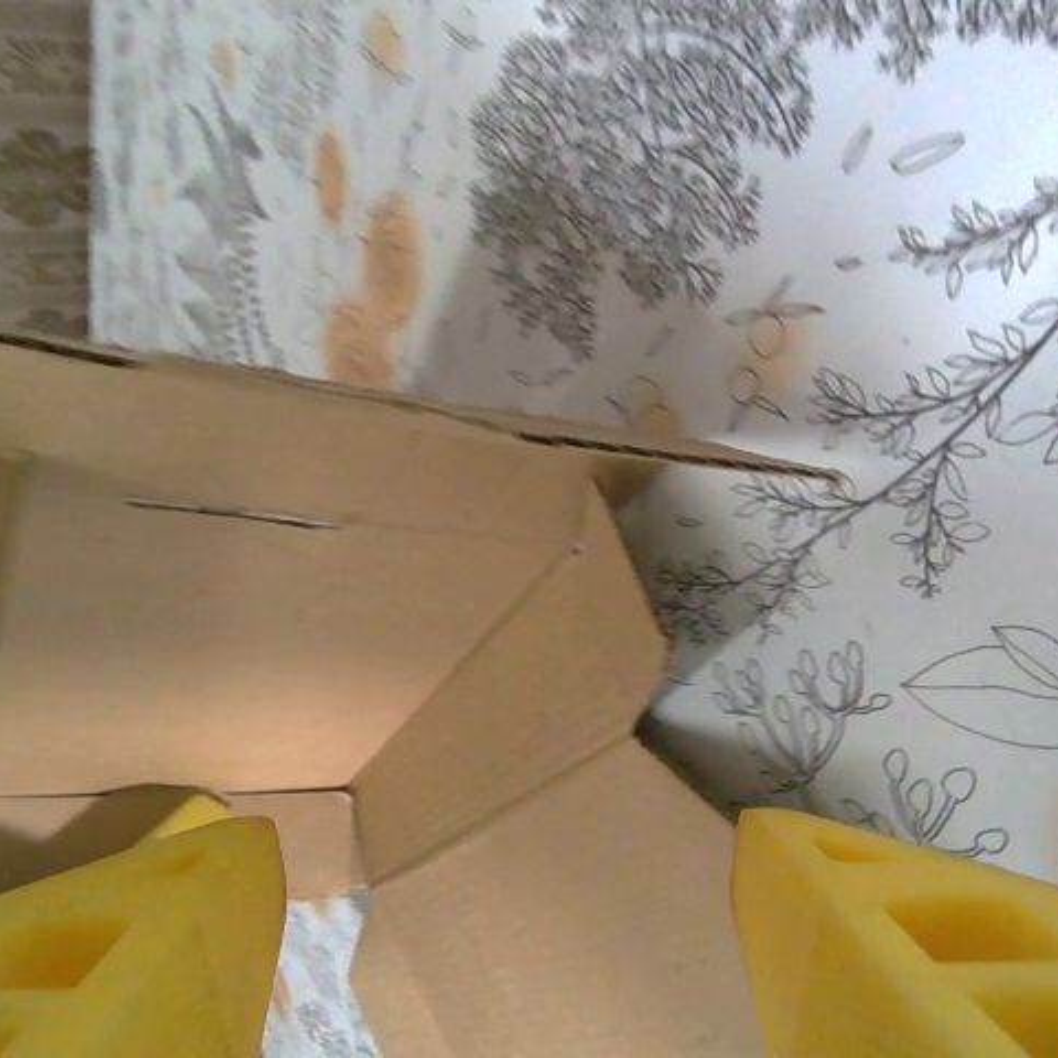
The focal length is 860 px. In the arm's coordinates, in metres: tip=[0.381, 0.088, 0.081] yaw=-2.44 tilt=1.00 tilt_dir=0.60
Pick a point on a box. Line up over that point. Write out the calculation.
Box: pixel (230, 640)
Spot straight below the gripper: (889, 675)
Offset right in the image ≈ -0.123 m
Offset up in the image ≈ -0.027 m, ignoring height (the point only appears above the landing spot because of the viewpoint)
Image right, in the arm's axes = (cos(yaw), sin(yaw)) = (cos(-2.44), sin(-2.44)) = (-0.764, -0.645)
Image up, in the arm's axes = (-sin(yaw), cos(yaw)) = (0.645, -0.764)
Move = offset right · image right + offset up · image up = -0.123 · (-0.764, -0.645) + (-0.027) · (0.645, -0.764) = (0.077, 0.100) m
Goal = tip + move = (0.381, 0.088) + (0.077, 0.100) = (0.458, 0.188) m
Length of the move = √(0.077² + 0.100²) = 0.126 m
Lined up before the move (within 0.02 m)? 0.126 ≥ 0.02, so no
